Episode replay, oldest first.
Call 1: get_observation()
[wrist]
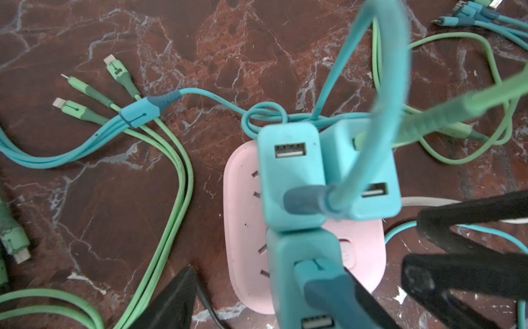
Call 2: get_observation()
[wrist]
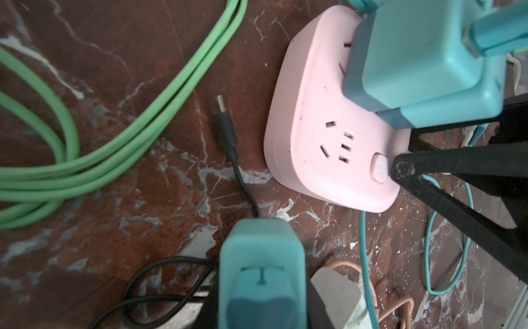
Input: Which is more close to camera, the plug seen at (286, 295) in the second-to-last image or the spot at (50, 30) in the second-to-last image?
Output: the plug seen at (286, 295) in the second-to-last image
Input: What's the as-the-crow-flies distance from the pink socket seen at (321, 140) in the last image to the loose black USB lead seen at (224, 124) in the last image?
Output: 4.9 centimeters
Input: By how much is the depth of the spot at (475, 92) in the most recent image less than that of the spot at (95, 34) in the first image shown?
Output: 8.3 centimeters
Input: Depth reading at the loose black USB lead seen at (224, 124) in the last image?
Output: 10.2 centimeters
